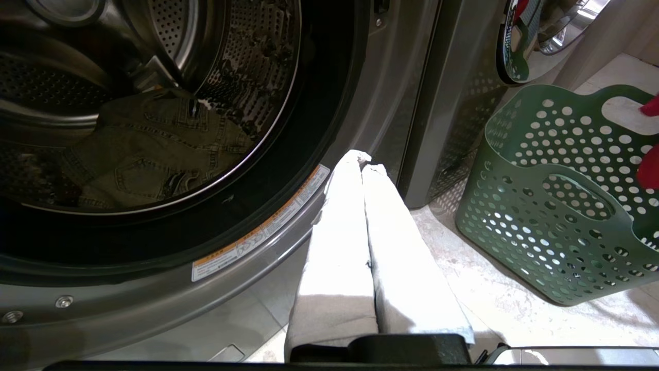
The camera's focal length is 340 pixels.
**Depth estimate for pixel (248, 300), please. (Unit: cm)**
50.4

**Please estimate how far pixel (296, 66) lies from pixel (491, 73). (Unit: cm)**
34.8

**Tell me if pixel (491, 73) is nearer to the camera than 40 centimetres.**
nope

